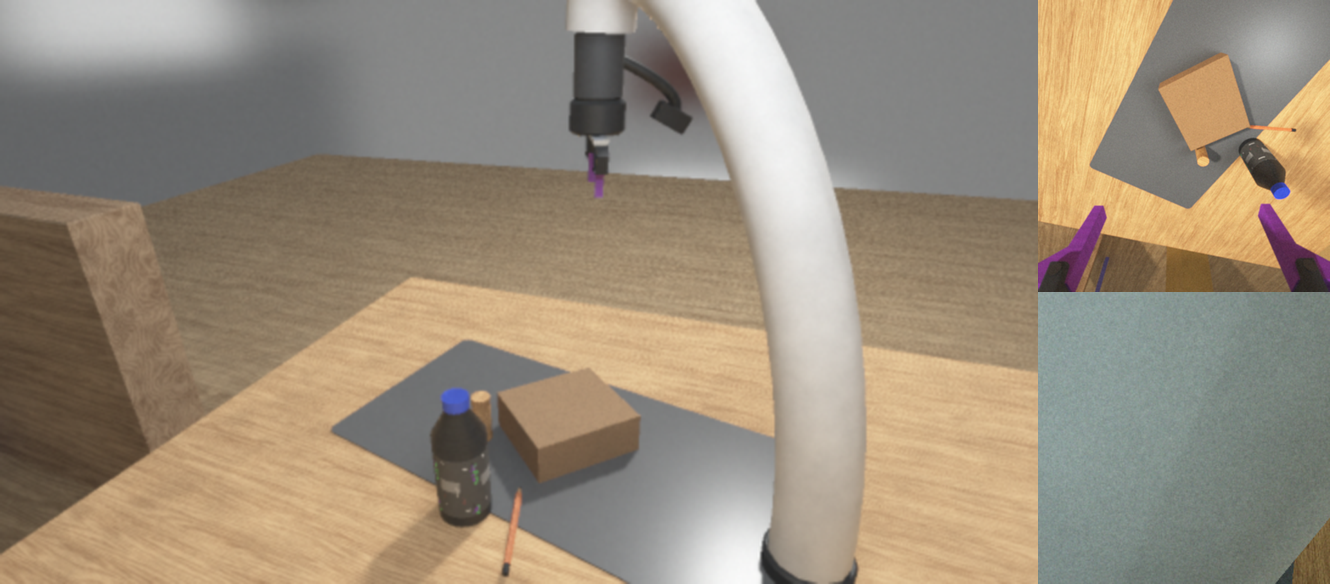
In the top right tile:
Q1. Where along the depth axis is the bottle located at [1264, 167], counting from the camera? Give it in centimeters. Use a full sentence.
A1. Relative to the camera, the bottle located at [1264, 167] sits at a depth of 37.2 centimeters.

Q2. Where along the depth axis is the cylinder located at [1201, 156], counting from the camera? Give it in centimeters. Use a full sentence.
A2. Relative to the camera, the cylinder located at [1201, 156] sits at a depth of 40.7 centimeters.

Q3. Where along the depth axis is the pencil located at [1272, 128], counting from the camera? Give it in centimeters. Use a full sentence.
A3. Relative to the camera, the pencil located at [1272, 128] sits at a depth of 44.8 centimeters.

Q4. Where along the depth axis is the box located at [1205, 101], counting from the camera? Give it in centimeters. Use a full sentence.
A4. Relative to the camera, the box located at [1205, 101] sits at a depth of 35.8 centimeters.

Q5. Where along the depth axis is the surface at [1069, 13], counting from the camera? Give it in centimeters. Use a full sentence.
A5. Relative to the camera, the surface at [1069, 13] sits at a depth of 32.6 centimeters.

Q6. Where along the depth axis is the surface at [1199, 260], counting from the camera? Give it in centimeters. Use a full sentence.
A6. Relative to the camera, the surface at [1199, 260] sits at a depth of 150.1 centimeters.

